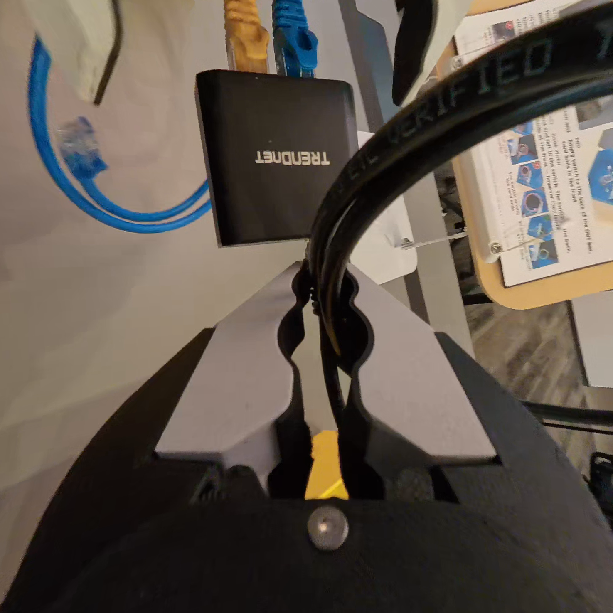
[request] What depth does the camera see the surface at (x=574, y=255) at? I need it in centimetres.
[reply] The depth is 34.9 cm.
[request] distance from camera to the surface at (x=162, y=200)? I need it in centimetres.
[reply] Around 30.3 cm.
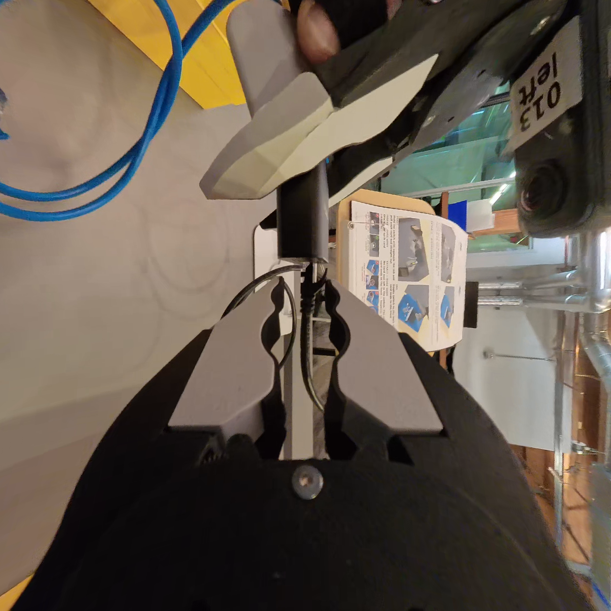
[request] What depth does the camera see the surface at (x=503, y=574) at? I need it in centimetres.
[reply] The depth is 3.9 cm.
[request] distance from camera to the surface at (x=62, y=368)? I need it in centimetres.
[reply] Around 21.9 cm.
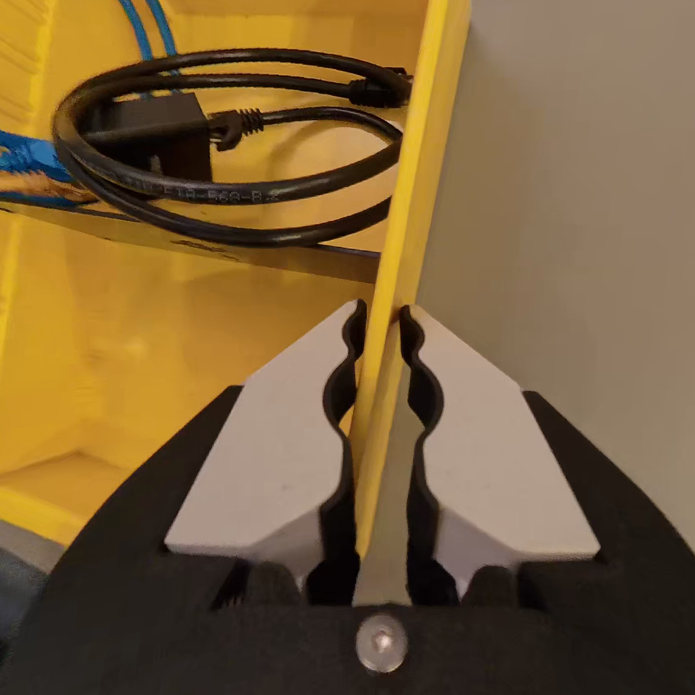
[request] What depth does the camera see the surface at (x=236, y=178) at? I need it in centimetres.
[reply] The depth is 23.6 cm.
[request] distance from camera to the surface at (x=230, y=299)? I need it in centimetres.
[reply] Around 23.8 cm.
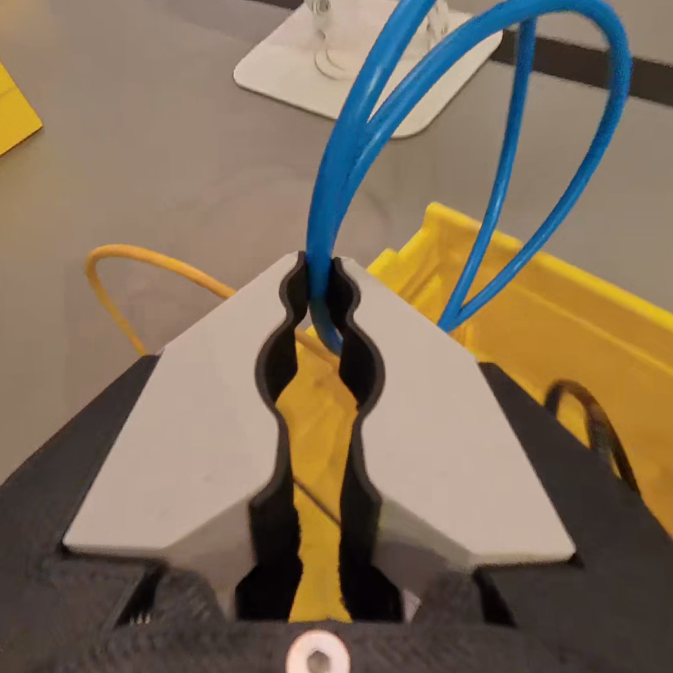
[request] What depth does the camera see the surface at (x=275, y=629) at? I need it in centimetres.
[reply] The depth is 5.4 cm.
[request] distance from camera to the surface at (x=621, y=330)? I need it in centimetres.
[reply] Around 22.4 cm.
